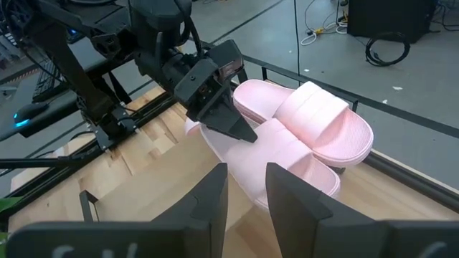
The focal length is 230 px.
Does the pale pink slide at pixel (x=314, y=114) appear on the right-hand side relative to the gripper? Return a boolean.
true
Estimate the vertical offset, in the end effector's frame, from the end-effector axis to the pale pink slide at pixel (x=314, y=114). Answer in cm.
down: 3.6 cm
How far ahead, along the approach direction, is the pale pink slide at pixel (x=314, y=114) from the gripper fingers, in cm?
approx. 21.3 cm
